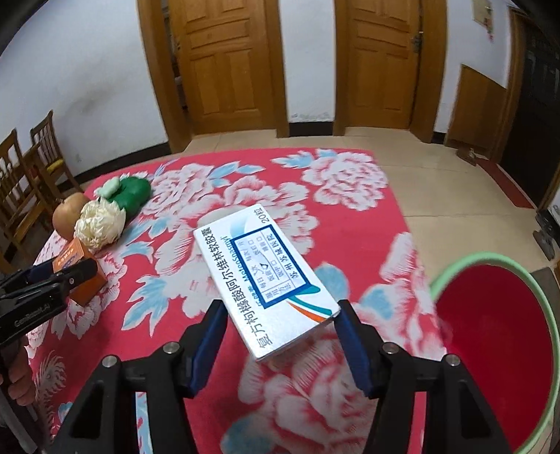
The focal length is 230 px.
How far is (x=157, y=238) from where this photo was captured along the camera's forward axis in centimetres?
21.5

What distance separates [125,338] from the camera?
13.6cm

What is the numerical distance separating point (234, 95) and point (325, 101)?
2.465ft

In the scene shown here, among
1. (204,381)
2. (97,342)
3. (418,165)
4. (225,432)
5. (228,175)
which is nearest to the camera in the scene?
(204,381)

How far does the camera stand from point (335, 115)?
1586 millimetres

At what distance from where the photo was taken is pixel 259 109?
171.8cm

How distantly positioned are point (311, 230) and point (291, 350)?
0.11 m

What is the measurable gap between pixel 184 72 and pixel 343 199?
2040 mm

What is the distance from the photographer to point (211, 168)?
0.31 m

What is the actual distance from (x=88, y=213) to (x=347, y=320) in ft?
0.89

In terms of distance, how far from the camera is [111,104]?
4.189 feet

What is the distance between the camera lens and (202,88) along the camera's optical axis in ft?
5.30

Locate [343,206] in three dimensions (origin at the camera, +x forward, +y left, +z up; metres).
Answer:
(0.229, -0.066, 0.022)

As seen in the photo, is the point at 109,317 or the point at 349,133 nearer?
the point at 109,317

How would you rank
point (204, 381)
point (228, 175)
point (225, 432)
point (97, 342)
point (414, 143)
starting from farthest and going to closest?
point (414, 143) → point (228, 175) → point (97, 342) → point (225, 432) → point (204, 381)

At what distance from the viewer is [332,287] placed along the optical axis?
164 millimetres

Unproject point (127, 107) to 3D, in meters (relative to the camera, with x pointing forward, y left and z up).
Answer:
(1.340, 1.229, 1.017)

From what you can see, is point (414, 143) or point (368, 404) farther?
point (414, 143)

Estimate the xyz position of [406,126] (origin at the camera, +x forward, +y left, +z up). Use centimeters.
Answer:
(185.5, -126.2, 104.2)

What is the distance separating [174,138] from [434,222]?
76.03 inches

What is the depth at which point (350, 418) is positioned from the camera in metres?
0.09

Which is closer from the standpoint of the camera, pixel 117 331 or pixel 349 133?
pixel 117 331

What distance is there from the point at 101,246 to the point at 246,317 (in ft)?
0.69
